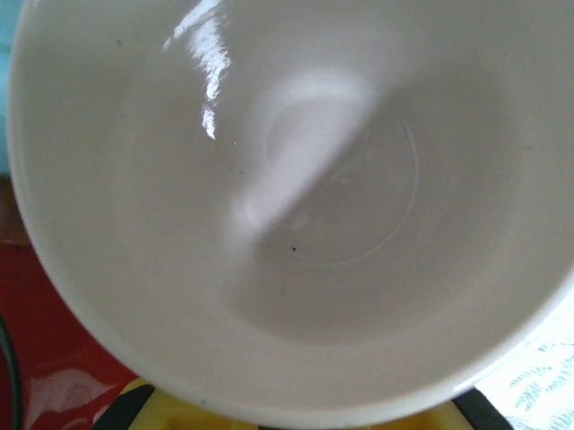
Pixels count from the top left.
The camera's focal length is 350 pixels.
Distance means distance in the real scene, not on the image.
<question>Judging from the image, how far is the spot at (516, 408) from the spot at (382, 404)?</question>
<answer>~12.9 cm.</answer>
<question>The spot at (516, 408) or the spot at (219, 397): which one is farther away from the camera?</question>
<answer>The spot at (516, 408).</answer>
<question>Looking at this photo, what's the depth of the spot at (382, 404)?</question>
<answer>~4.5 cm.</answer>
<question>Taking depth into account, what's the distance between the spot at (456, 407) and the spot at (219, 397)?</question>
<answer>~3.8 cm.</answer>
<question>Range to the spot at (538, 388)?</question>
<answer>~13.4 cm.</answer>
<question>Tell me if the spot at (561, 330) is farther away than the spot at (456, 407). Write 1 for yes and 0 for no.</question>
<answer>1</answer>
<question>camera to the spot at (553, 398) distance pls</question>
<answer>~13.3 cm.</answer>
